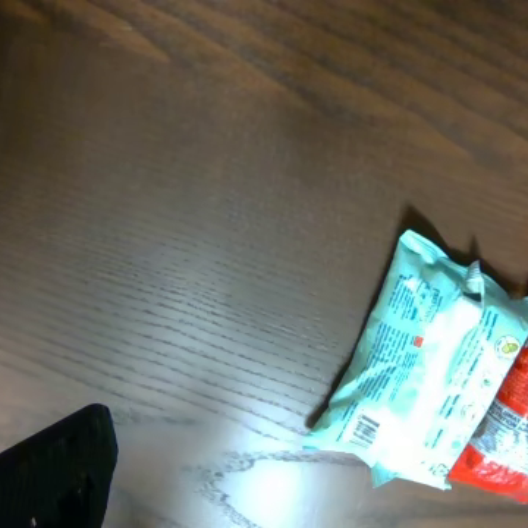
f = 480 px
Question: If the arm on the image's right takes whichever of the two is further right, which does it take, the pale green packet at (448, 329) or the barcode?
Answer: The pale green packet

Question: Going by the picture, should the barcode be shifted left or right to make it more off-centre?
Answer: Right

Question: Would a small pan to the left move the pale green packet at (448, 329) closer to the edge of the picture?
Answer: Yes

